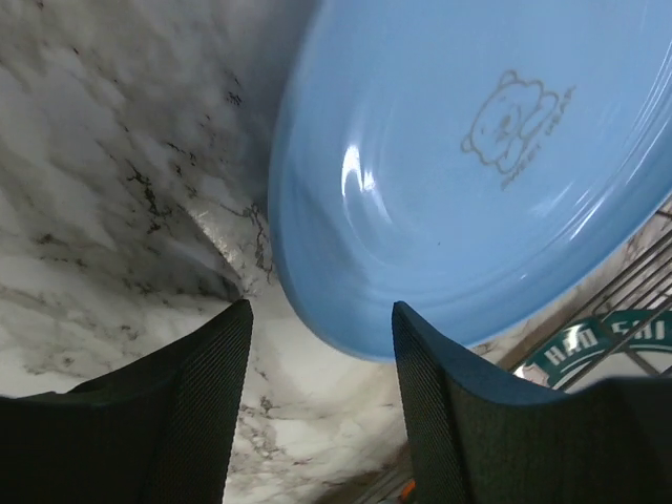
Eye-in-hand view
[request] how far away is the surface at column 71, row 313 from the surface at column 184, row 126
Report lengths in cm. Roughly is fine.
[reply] About 7 cm.
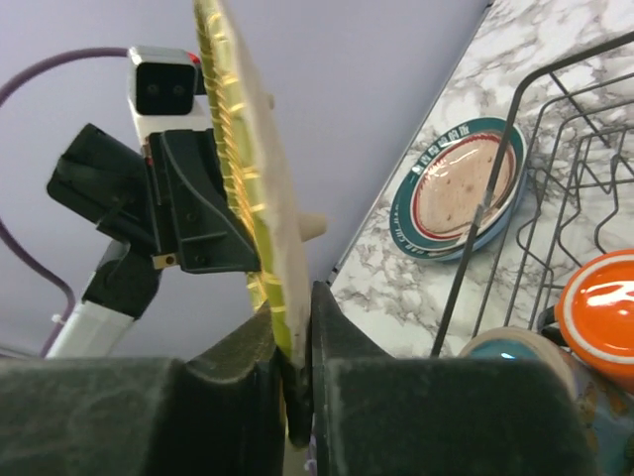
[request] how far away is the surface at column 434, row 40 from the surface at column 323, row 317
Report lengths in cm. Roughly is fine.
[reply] About 82 cm.
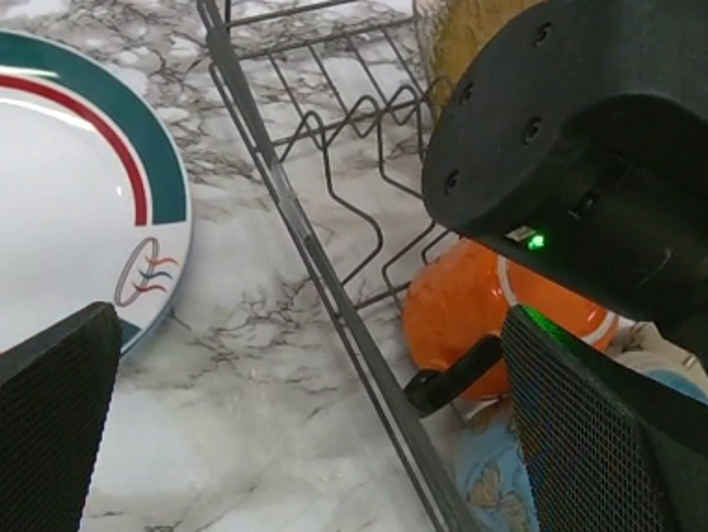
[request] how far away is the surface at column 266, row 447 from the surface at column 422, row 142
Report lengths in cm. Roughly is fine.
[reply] About 23 cm.
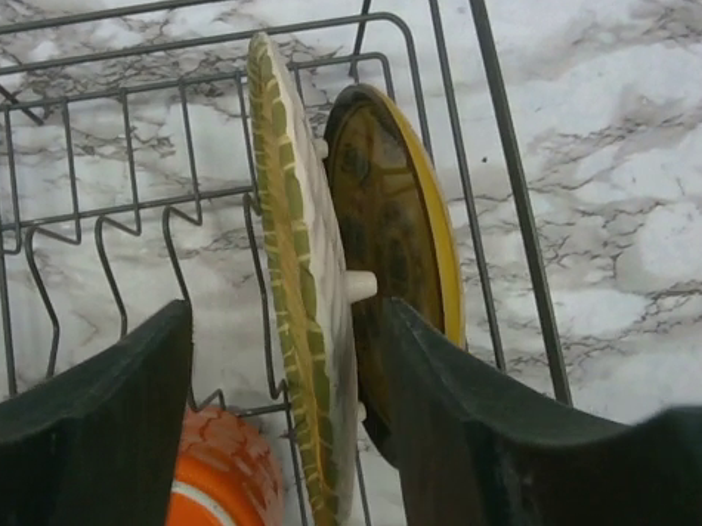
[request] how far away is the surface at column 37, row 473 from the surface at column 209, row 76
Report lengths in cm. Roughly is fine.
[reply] About 28 cm.
